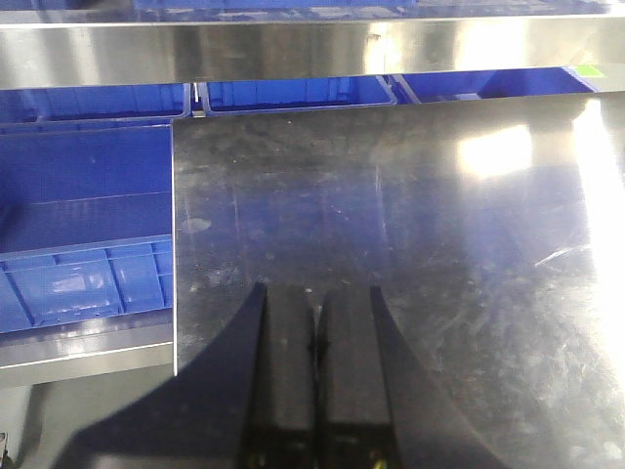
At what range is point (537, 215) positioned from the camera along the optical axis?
43.6 centimetres

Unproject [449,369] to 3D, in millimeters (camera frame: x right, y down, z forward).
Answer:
(95, 101, 313)

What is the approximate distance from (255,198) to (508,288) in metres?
0.21

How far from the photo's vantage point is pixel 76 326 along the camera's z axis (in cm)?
77.7

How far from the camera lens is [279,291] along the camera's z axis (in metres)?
0.12

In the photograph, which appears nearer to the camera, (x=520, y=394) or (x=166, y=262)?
(x=520, y=394)

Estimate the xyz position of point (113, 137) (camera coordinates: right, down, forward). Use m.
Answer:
(-0.357, -0.145, 0.924)

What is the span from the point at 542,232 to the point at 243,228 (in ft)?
0.84

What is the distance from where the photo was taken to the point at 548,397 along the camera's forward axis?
304 millimetres

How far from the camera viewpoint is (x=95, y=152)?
3.076ft

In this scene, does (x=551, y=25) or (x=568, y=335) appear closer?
(x=568, y=335)

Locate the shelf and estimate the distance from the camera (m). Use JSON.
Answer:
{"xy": [292, 50], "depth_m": 0.439}

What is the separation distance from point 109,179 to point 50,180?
0.11 meters

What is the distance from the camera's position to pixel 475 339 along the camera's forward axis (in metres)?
0.33

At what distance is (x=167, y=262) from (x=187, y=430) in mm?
704

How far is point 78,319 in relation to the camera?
30.48 inches

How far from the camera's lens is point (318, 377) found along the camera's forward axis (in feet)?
0.30

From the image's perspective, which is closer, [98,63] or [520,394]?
[520,394]
